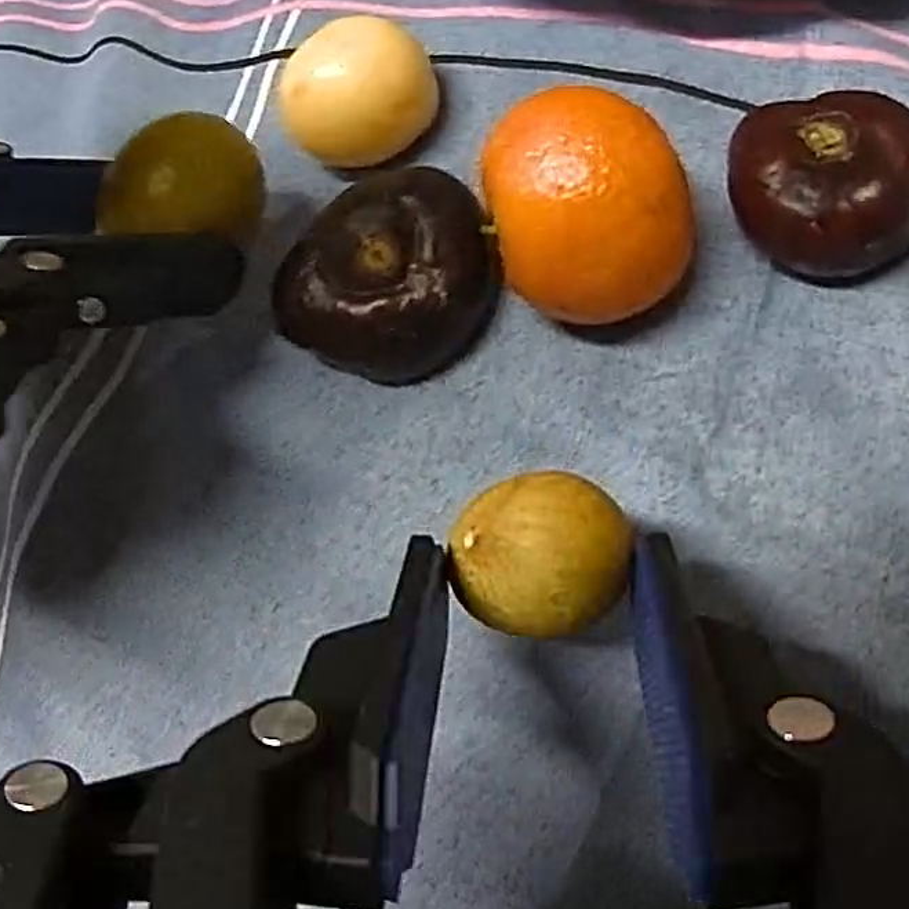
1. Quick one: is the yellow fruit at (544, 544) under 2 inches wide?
Yes.
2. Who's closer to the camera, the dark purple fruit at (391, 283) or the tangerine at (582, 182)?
The tangerine.
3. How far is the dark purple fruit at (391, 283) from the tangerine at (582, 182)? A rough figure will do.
About 2 inches.
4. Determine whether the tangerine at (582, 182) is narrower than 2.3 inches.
Yes.
